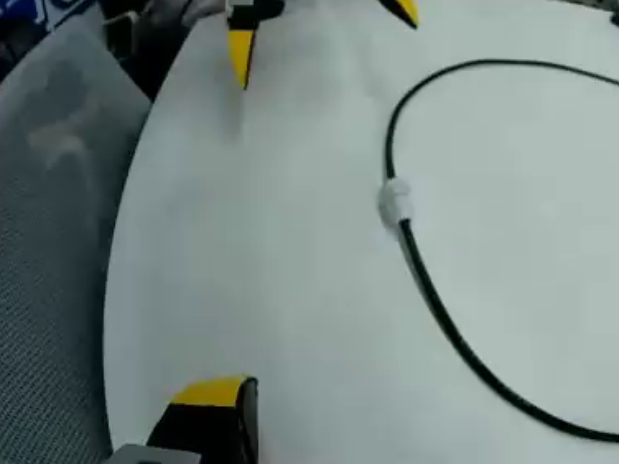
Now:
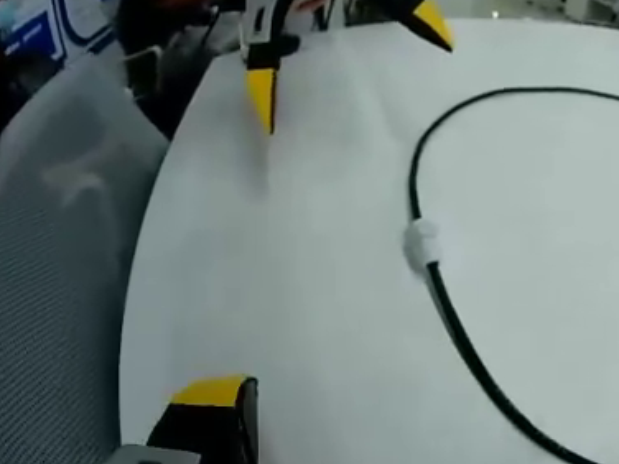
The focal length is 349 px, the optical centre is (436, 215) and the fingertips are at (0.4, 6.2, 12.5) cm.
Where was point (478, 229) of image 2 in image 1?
[451, 191]
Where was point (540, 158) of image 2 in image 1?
[517, 127]
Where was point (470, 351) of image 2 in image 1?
[440, 308]
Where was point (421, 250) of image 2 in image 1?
[394, 208]
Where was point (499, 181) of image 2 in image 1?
[475, 146]
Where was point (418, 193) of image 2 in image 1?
[394, 154]
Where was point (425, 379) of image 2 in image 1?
[397, 334]
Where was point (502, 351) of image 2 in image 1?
[472, 310]
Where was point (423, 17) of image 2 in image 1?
out of view
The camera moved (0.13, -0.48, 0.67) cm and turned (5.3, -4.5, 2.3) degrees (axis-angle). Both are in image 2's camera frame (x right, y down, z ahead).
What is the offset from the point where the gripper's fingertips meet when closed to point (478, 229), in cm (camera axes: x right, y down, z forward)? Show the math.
Same point in image 1: (451, 191)
Lens distortion: small
With the camera's turn undone = (451, 191) rotated by (-5.3, 4.5, -2.3) degrees = (478, 222)
Disparity in y = 222 - 229 = -7 px, too small to triangulate
Depth by eye ≈ 25.4 cm
Right of the camera = (x - centre x) · depth / focal length = (478 - 436) · 25.4 / 349 = 3.1 cm
Down from the camera = (y - centre y) · depth / focal length = (229 - 215) · 25.4 / 349 = 1.0 cm
Offset = (right, down, depth) - fingertips = (3.1, 1.0, 25.4) - (0.4, 6.2, 12.5) = (2.7, -5.2, 12.9) cm
Between the fingers? no
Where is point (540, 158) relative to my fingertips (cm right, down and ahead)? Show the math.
Same point in image 1: (517, 127)
Lens distortion: small
With the camera's turn undone = (517, 127) rotated by (-5.3, 4.5, -2.3) degrees = (542, 155)
Disparity in y = 155 - 158 = -3 px, too small to triangulate
Depth by eye ≈ 31.9 cm
Right of the camera ≈ 9.9 cm
Down from the camera ≈ -5.4 cm
Offset = (right, down, depth) - fingertips = (9.9, -5.4, 31.9) - (0.4, 6.2, 12.5) = (9.5, -11.6, 19.4) cm
Between the fingers? no
